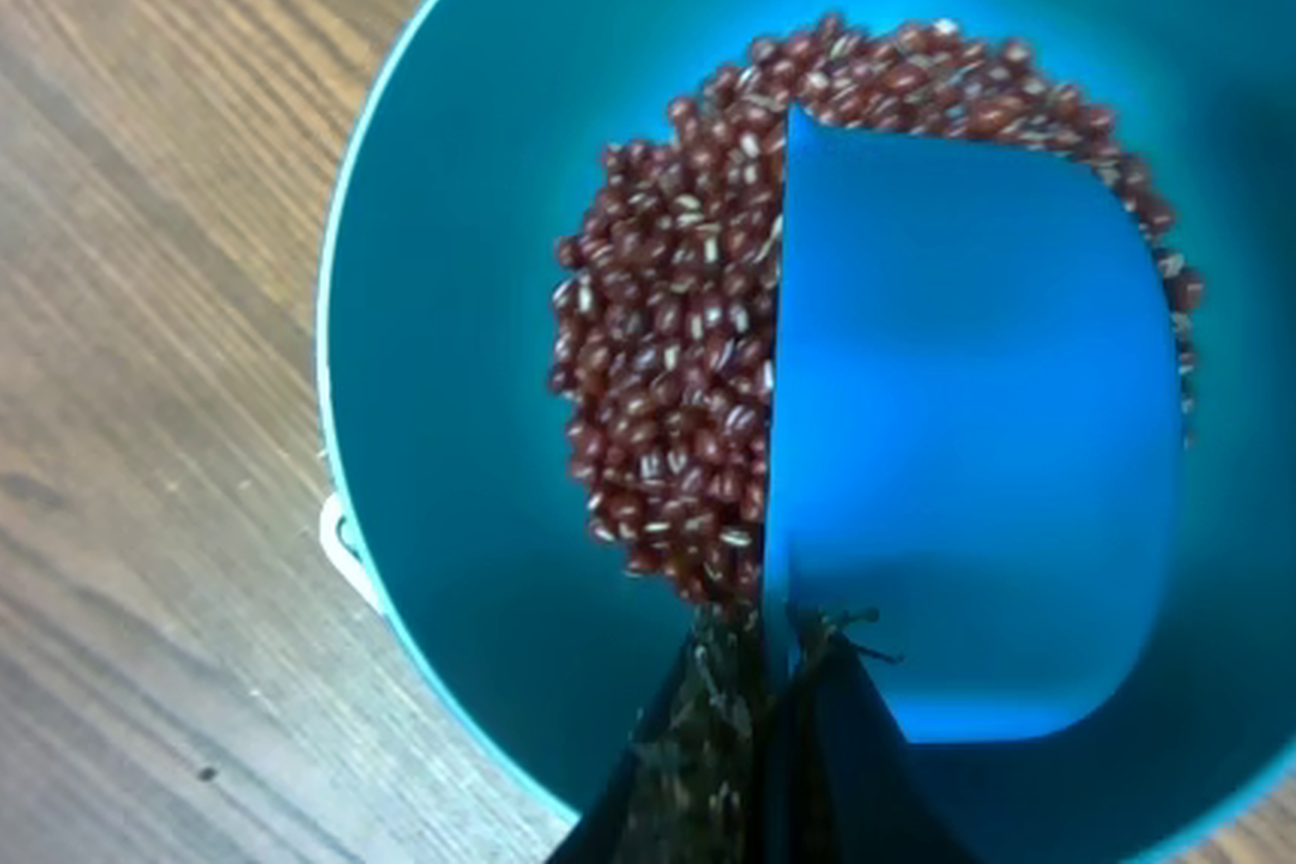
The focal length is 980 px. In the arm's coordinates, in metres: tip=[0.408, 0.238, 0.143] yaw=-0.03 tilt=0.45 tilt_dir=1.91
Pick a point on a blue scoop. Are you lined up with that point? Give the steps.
Blue scoop: pixel (983, 442)
Spot straight below the gripper: (899, 447)
Gap right in the picture ≈ 0.018 m
Gap up in the picture ≈ 0.022 m
Picture right, in the arm's axes = (cos(yaw), sin(yaw)) = (cos(-0.03), sin(-0.03)) = (1.000, -0.030)
Picture up, in the arm's axes = (-sin(yaw), cos(yaw)) = (0.030, 1.000)
Move = gap right · picture right + gap up · picture up = 0.018 · (1.000, -0.030) + 0.022 · (0.030, 1.000) = (0.019, 0.021) m
Goal = tip + move = (0.408, 0.238) + (0.019, 0.021) = (0.427, 0.259) m
Length of the move = √(0.019² + 0.021²) = 0.028 m
Lined up (within 0.02 m)? 0.028 ≥ 0.02, so no
